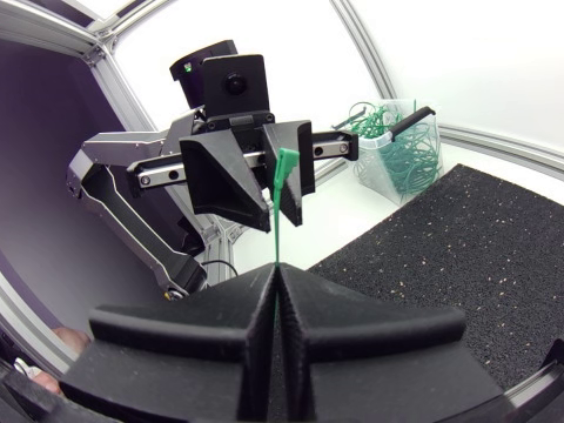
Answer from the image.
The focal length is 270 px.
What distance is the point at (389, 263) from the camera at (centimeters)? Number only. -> 41.7
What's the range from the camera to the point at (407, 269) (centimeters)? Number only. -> 38.5
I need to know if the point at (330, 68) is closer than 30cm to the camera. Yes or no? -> no
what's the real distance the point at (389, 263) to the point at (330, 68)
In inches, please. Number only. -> 24.8
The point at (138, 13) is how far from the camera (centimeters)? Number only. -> 53.1
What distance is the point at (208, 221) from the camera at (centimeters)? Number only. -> 81.7
